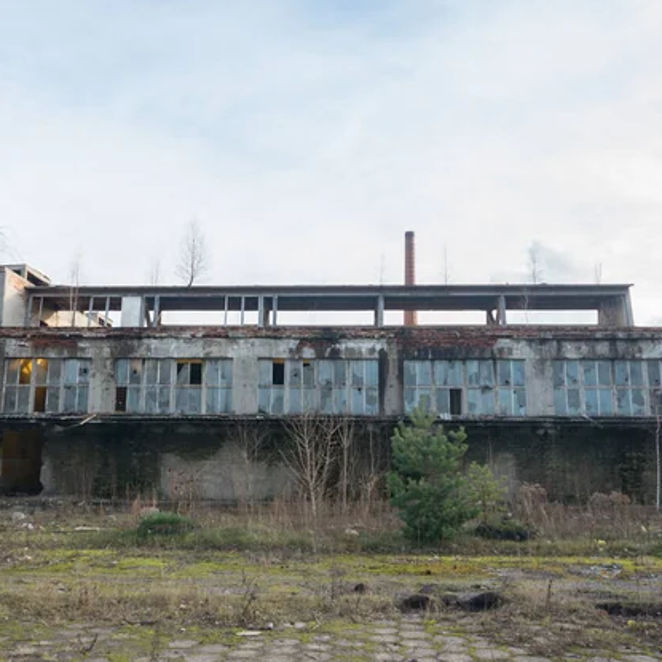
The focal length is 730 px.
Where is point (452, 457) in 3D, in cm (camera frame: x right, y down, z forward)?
(191, 201, 1164)

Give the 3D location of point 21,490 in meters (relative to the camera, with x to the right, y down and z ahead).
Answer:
(-11.46, 5.91, 26.38)

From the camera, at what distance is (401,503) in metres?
11.5

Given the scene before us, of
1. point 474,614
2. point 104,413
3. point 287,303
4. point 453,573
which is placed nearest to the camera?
point 474,614

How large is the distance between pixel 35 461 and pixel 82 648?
25.1m

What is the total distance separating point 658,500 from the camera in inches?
823

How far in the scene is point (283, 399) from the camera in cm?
2444

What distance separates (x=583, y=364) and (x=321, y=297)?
480 inches

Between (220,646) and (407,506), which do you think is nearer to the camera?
(220,646)

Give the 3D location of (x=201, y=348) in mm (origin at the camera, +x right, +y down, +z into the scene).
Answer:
(-4451, 612, 24798)

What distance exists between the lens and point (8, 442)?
26198 mm

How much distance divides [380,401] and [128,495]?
888cm

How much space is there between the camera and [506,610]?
22.0ft

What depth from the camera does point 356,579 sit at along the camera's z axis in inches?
338

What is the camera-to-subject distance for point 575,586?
8159mm

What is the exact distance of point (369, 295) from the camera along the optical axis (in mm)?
31949

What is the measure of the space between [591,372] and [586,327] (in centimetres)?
148

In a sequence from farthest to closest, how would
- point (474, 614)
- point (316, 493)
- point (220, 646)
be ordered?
point (316, 493), point (474, 614), point (220, 646)

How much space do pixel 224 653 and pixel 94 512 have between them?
1543cm

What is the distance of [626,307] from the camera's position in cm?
3210

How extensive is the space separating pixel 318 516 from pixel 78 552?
4863mm

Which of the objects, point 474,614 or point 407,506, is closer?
point 474,614
